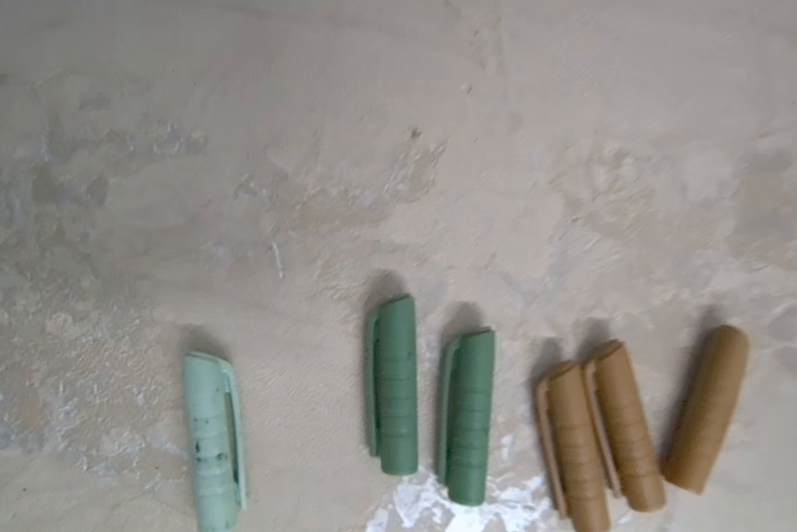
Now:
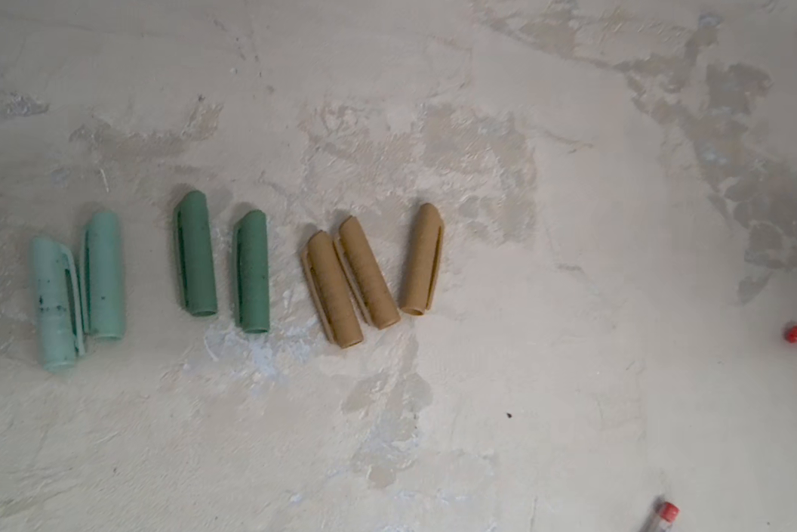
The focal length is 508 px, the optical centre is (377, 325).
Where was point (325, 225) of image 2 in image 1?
[572, 344]
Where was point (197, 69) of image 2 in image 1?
[414, 85]
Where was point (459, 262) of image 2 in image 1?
[752, 408]
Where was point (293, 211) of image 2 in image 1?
[529, 319]
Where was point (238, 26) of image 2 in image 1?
[480, 9]
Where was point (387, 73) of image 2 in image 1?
[695, 96]
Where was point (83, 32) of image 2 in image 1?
[257, 19]
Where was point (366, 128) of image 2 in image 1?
[650, 189]
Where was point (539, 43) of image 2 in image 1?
out of view
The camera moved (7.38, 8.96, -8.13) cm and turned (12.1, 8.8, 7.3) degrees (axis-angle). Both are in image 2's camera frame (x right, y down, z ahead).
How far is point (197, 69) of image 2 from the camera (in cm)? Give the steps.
In image 1: (414, 85)
Lens distortion: small, but non-square pixels can throw off triangulation
Estimated depth ≈ 27.5 cm
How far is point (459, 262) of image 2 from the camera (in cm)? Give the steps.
In image 1: (752, 408)
Lens distortion: small
With the camera's turn undone = (752, 408) rotated by (-12.1, -8.8, -7.3) degrees = (670, 467)
Shift in x = 670 − 459 = 211 px
Pixels from centre = 670 − 377 = 293 px
Depth = (focal length × move right − pixels from centre × move ahead) ÷ shift = (508 × 7.38 − 293 × (-8.13)) ÷ 211 = (3749.04 − (-2382.09)) ÷ 211 = 6131.13 ÷ 211 = 29.1 cm
